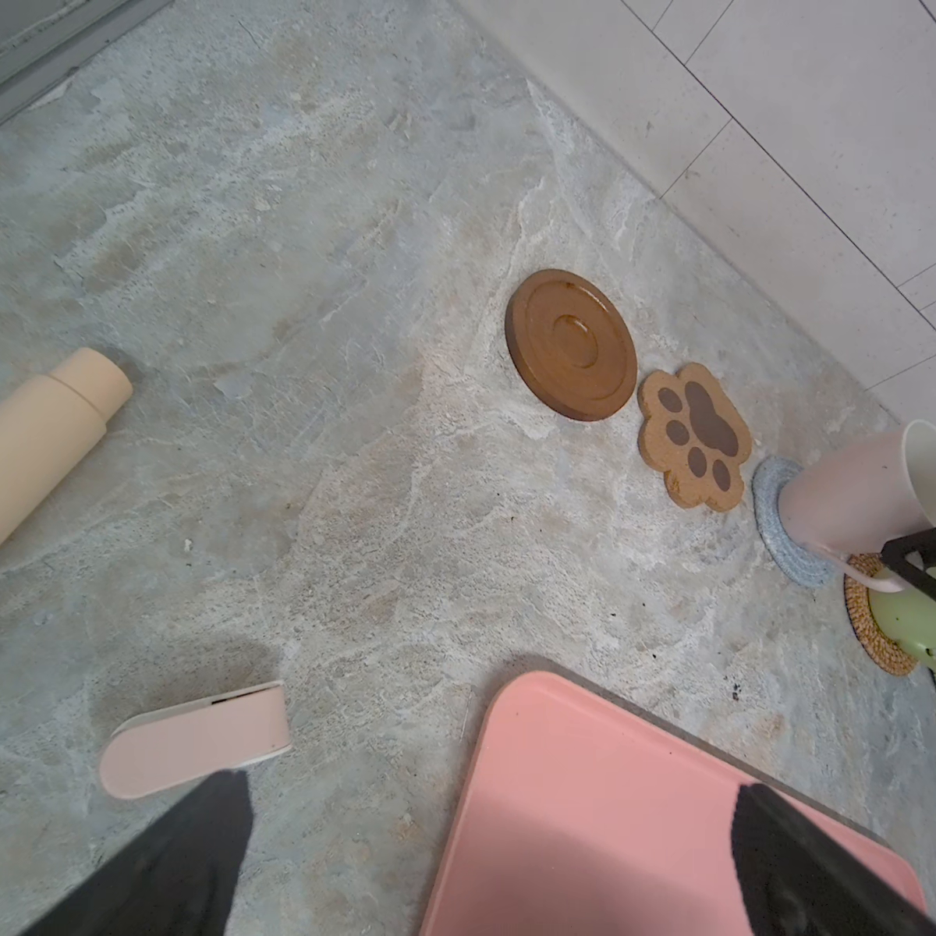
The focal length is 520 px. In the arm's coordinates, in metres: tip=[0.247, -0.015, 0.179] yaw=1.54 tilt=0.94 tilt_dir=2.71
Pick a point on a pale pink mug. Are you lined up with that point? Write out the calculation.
Pale pink mug: at (856, 493)
Going straight down, the gripper lands at: (317, 738)
Error right in the image ~ 0.356 m
Error up in the image ~ 0.149 m
Image right, in the arm's axes = (cos(yaw), sin(yaw)) = (cos(1.54), sin(1.54)) = (0.031, 1.000)
Image up, in the arm's axes = (-sin(yaw), cos(yaw)) = (-1.000, 0.031)
Move = error right * image right + error up * image up = 0.356 * (0.031, 1.000) + 0.149 * (-1.000, 0.031) = (-0.138, 0.361) m
Goal = tip + move = (0.247, -0.015) + (-0.138, 0.361) = (0.109, 0.346) m
Distance to move = sqrt((-0.138)**2 + 0.361**2) = 0.386 m
Lined up (within 0.02 m)? 0.386 >= 0.02, so no
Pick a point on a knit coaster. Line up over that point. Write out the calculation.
Knit coaster: at (772, 518)
Going straight down, the gripper lands at: (317, 738)
Error right in the image ~ 0.347 m
Error up in the image ~ 0.148 m
Image right, in the arm's axes = (cos(yaw), sin(yaw)) = (cos(1.54), sin(1.54)) = (0.031, 1.000)
Image up, in the arm's axes = (-sin(yaw), cos(yaw)) = (-1.000, 0.031)
Move = error right * image right + error up * image up = 0.347 * (0.031, 1.000) + 0.148 * (-1.000, 0.031) = (-0.137, 0.352) m
Goal = tip + move = (0.247, -0.015) + (-0.137, 0.352) = (0.110, 0.337) m
Distance to move = sqrt((-0.137)**2 + 0.352**2) = 0.378 m
Lined up before the move (within 0.02 m)? 0.378 >= 0.02, so no
